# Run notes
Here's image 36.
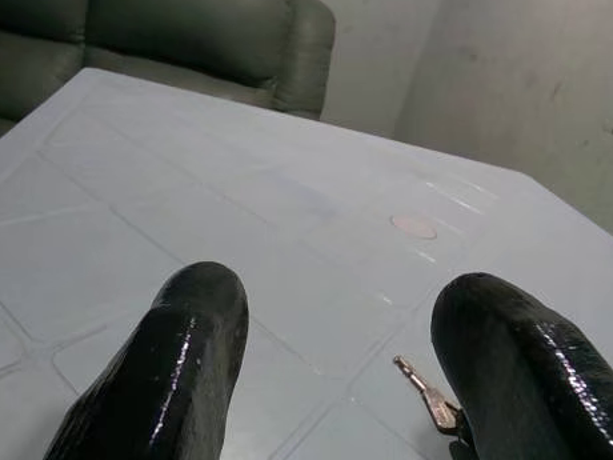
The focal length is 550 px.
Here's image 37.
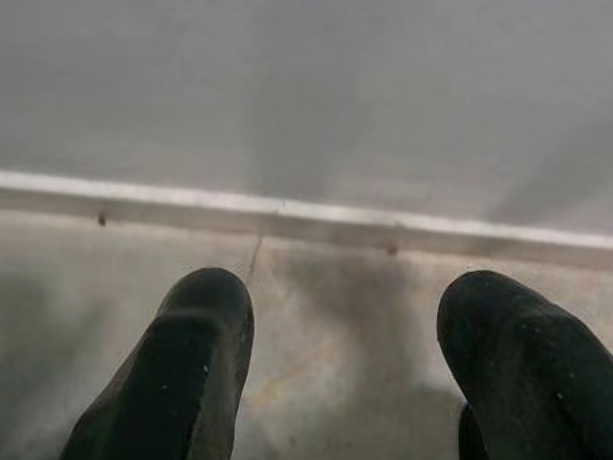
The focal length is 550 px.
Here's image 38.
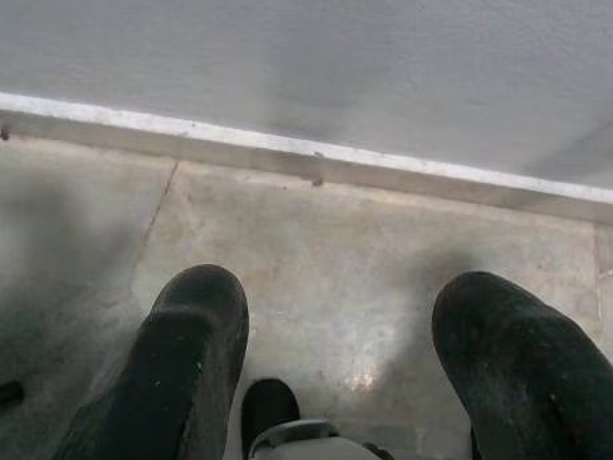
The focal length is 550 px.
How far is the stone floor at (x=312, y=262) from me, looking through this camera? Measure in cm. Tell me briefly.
The stone floor at (x=312, y=262) sits 68.2 centimeters from the camera.
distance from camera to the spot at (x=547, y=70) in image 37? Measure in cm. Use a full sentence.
The spot at (x=547, y=70) in image 37 appears at a camera distance of 36.5 centimeters.
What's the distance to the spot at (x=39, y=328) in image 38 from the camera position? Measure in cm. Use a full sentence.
The range from the camera to the spot at (x=39, y=328) in image 38 is 62.2 centimeters.
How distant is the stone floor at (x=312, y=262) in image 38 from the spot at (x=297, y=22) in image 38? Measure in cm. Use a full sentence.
The stone floor at (x=312, y=262) in image 38 lies at a distance from the spot at (x=297, y=22) in image 38 of about 36.4 centimeters.
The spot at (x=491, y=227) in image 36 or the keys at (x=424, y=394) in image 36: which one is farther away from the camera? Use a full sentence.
Comparing the spot at (x=491, y=227) in image 36 with the keys at (x=424, y=394) in image 36, the object at greater depth is the spot at (x=491, y=227) in image 36.
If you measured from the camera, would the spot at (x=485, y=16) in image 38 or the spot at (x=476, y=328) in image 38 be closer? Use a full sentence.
The nearer to the camera, of the spot at (x=485, y=16) in image 38 and the spot at (x=476, y=328) in image 38, is the spot at (x=476, y=328) in image 38.
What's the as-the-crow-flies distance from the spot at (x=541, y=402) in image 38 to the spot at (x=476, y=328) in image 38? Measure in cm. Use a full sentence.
In the real scene, the spot at (x=541, y=402) in image 38 and the spot at (x=476, y=328) in image 38 are separated by 2.1 centimeters, point to point.
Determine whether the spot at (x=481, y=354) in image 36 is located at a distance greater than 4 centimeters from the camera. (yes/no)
Yes
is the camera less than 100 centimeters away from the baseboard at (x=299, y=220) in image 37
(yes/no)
Yes
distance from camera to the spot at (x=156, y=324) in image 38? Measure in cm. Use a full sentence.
Judging by eye, the spot at (x=156, y=324) in image 38 is 7.4 centimeters from the camera.
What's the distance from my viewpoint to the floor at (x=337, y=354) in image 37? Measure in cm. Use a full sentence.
The scene depth at the floor at (x=337, y=354) in image 37 is 69.6 centimeters.
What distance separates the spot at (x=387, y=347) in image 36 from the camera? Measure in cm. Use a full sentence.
Seen from the camera, the spot at (x=387, y=347) in image 36 lies at a depth of 32.7 centimeters.
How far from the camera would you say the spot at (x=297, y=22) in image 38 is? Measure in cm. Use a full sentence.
Along the camera's viewing axis, the spot at (x=297, y=22) in image 38 is 36.6 centimeters out.
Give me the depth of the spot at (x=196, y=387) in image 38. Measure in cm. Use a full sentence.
The camera is separated from the spot at (x=196, y=387) in image 38 by 6.3 centimeters.
